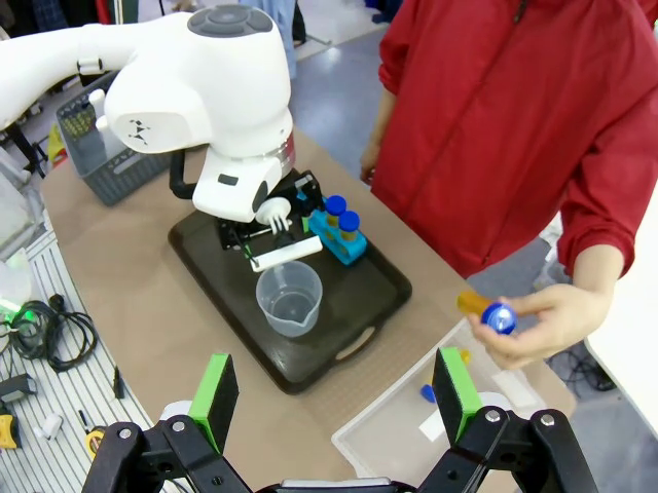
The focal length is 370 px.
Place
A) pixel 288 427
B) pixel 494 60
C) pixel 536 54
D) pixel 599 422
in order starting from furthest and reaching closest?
pixel 599 422 → pixel 288 427 → pixel 494 60 → pixel 536 54

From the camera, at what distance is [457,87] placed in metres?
0.507

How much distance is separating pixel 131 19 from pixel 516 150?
1.672 m

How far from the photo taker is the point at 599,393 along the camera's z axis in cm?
139.6

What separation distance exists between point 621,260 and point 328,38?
265.8cm

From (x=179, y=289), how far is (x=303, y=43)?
7.813 ft

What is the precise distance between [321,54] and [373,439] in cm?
248.8

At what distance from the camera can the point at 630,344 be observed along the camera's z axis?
62.4 centimetres

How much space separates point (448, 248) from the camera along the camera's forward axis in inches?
28.50

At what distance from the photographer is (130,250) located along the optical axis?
26.64 inches

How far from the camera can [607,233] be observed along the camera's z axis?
1.324 feet

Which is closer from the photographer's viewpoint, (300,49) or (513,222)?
(513,222)

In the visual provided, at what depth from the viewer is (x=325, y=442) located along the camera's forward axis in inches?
21.38

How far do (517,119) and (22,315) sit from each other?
1.105 metres

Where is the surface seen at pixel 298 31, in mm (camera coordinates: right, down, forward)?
(-214, -1543, 2272)

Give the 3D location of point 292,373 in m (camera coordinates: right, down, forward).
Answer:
(-0.060, 0.196, 0.588)

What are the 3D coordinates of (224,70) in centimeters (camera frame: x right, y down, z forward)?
(-8.2, -14.4, 26.2)

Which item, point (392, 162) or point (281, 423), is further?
point (392, 162)

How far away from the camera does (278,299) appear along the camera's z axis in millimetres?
636

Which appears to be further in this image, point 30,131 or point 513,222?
point 30,131

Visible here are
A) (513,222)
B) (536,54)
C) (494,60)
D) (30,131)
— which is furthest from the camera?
(30,131)

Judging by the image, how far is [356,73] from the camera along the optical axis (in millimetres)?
2289

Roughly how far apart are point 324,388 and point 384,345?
0.409 feet
